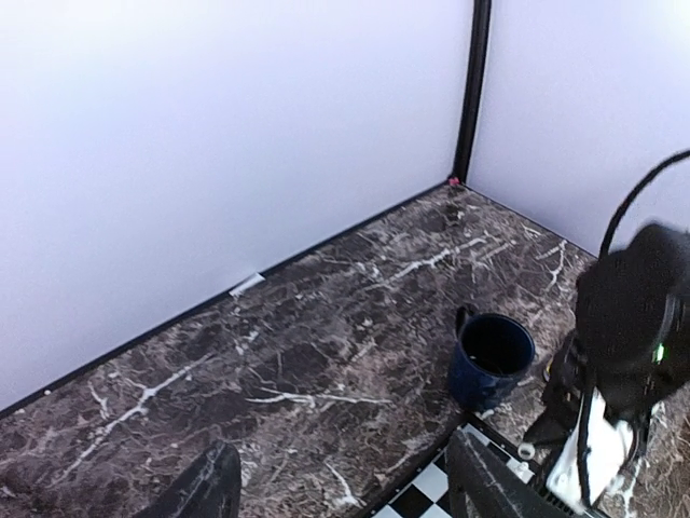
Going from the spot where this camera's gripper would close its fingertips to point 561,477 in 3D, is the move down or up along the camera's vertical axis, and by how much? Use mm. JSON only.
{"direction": "down", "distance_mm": 73}

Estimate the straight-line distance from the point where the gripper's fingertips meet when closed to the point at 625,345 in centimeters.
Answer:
13.0

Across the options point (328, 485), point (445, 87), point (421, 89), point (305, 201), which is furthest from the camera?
point (445, 87)

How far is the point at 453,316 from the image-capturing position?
512mm

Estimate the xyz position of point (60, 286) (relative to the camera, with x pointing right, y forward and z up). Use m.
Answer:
(-0.350, 0.381, -0.033)

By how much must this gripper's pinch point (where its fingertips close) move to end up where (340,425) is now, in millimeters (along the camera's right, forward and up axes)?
(2, 297, -131)

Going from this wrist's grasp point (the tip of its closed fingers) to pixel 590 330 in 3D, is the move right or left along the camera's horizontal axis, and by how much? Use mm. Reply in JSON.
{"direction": "right", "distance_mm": 121}

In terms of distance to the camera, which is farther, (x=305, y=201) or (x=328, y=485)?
(x=305, y=201)

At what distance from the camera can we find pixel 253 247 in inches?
22.68

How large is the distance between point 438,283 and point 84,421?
0.549 meters

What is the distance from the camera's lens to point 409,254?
0.624 metres

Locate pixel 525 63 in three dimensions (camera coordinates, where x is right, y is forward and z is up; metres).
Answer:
(0.392, 0.621, 0.407)

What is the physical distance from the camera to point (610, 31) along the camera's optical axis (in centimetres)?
44.8

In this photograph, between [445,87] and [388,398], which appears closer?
[388,398]

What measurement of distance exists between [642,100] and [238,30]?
67.6cm

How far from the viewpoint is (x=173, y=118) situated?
392 mm

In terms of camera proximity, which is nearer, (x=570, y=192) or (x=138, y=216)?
(x=138, y=216)

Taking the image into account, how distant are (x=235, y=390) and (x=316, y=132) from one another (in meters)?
0.388

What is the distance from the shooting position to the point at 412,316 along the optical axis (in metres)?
0.514

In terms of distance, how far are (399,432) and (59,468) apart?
1.364 feet

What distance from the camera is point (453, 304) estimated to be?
0.529m

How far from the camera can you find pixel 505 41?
0.632m

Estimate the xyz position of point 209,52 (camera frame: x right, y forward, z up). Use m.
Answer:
(-0.151, 0.377, 0.248)

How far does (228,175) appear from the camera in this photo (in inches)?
19.06

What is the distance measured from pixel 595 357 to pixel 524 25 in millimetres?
728

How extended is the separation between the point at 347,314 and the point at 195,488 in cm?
45.8

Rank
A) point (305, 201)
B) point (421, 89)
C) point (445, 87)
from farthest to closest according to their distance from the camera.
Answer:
point (445, 87) → point (421, 89) → point (305, 201)
